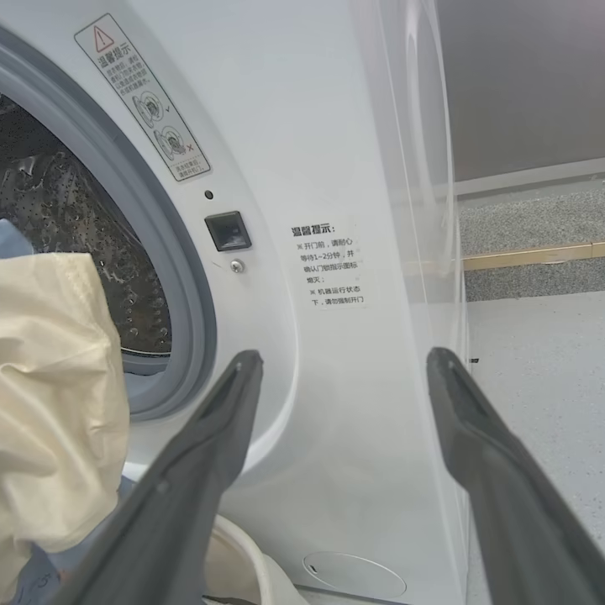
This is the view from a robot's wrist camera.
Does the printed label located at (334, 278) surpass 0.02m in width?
yes
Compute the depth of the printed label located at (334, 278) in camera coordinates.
around 0.221m
